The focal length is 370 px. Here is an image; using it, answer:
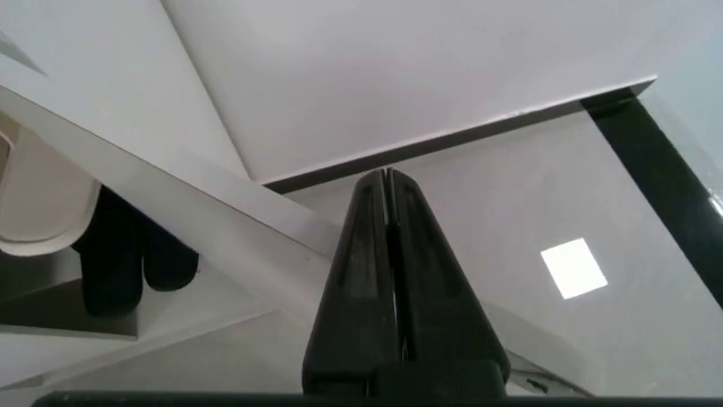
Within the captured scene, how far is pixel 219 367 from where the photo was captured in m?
0.746

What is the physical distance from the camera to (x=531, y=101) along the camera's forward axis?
0.789 meters

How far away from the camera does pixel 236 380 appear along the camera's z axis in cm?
75.2

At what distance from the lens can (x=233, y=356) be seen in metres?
0.751
